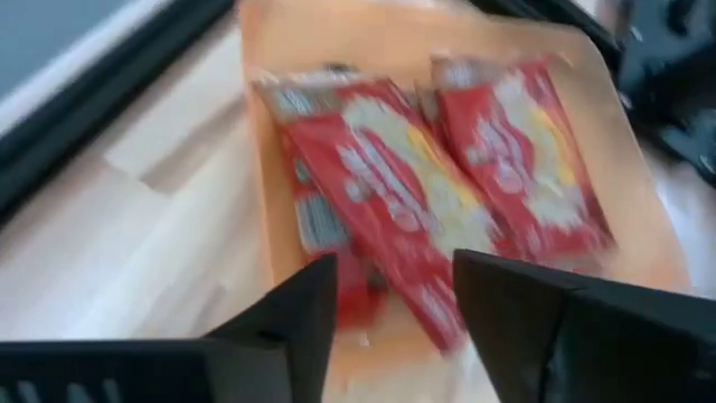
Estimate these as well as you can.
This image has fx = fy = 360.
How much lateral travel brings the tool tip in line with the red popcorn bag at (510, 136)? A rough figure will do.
right: 3 in
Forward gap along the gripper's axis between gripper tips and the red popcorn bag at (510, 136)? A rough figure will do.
5 in
